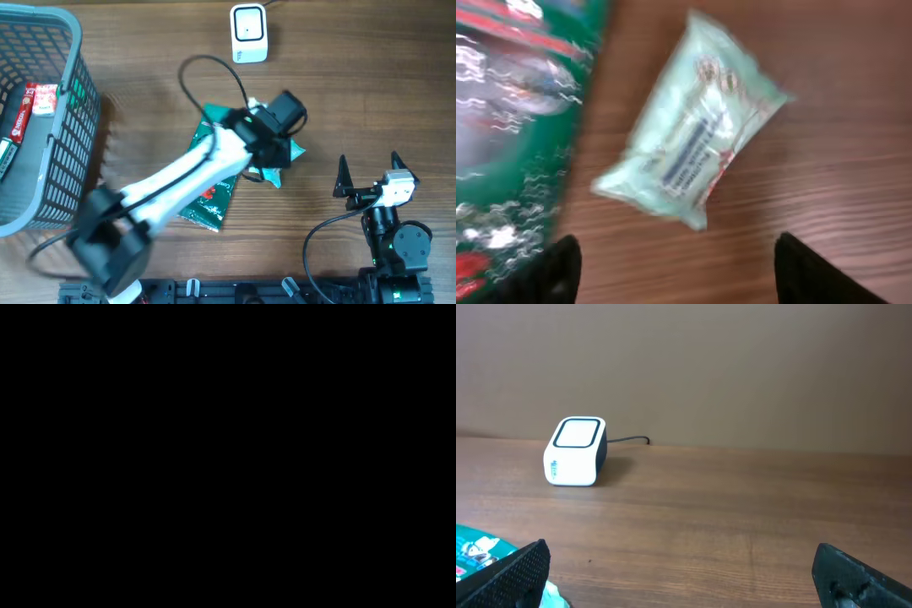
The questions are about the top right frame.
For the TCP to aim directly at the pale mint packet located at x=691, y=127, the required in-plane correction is 0.8 cm right and 1.1 cm up.
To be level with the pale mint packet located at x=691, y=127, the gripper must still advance 8.9 cm.
